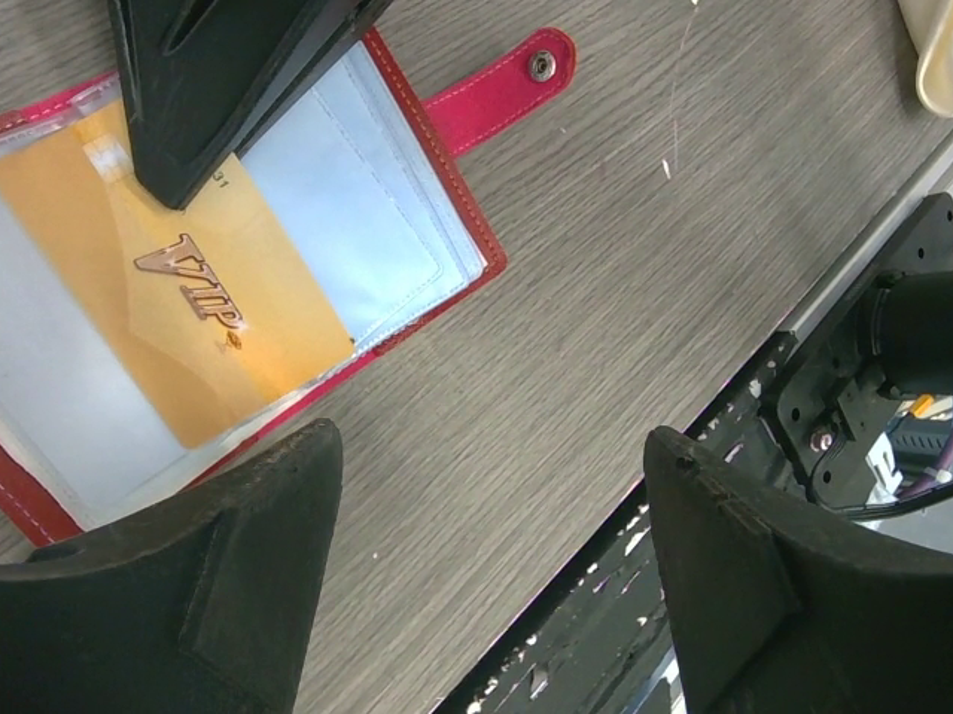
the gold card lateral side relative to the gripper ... left
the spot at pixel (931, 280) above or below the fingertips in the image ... above
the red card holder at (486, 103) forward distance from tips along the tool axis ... 13 cm
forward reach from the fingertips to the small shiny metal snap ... 13 cm
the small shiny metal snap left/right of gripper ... right
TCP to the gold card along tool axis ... 4 cm
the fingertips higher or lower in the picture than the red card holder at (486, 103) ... lower
